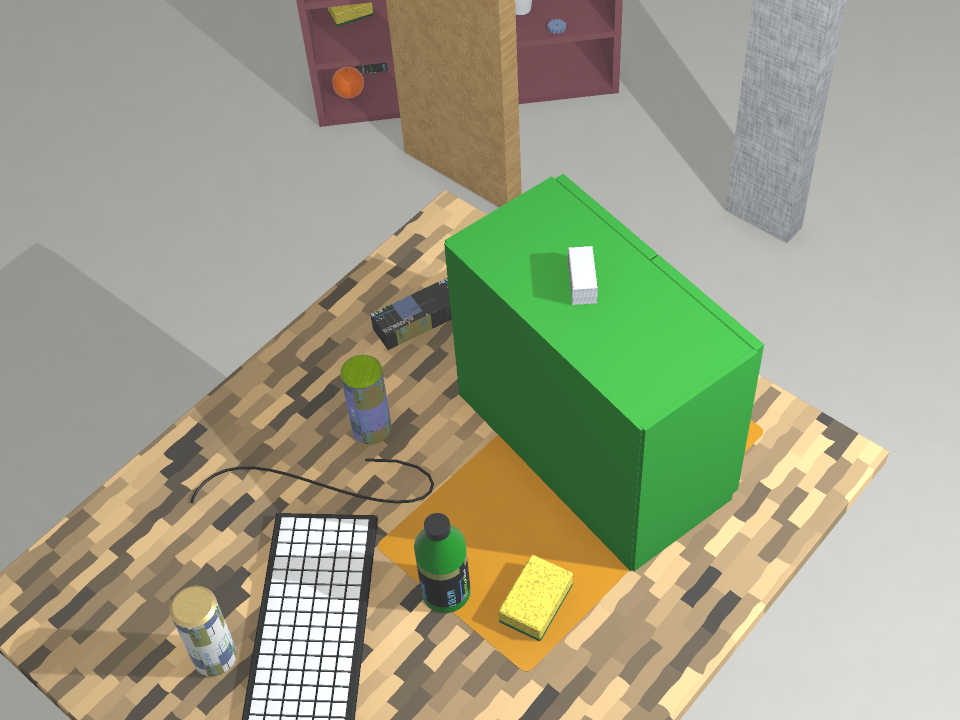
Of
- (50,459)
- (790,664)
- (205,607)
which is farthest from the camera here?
(50,459)

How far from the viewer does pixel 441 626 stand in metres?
1.711

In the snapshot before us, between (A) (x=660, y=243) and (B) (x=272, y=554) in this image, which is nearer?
(B) (x=272, y=554)

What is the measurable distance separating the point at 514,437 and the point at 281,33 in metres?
2.141

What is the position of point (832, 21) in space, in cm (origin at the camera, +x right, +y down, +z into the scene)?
(66.5, -63.9, 267.0)

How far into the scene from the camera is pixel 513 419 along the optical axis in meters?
1.800

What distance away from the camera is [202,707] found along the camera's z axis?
1661 mm

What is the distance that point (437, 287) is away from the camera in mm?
1994

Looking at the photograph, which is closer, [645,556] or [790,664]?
[645,556]

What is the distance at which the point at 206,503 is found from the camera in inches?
72.20

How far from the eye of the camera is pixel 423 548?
163.2 cm

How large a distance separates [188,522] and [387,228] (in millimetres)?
1510

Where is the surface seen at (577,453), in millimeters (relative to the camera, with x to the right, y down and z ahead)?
(116, 111, 1684)

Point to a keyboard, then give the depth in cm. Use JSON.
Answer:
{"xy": [312, 618], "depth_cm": 170.7}

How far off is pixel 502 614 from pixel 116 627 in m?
0.474

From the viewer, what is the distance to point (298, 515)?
1.800 metres

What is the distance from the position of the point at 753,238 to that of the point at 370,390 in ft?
5.240

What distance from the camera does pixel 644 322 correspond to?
5.227ft
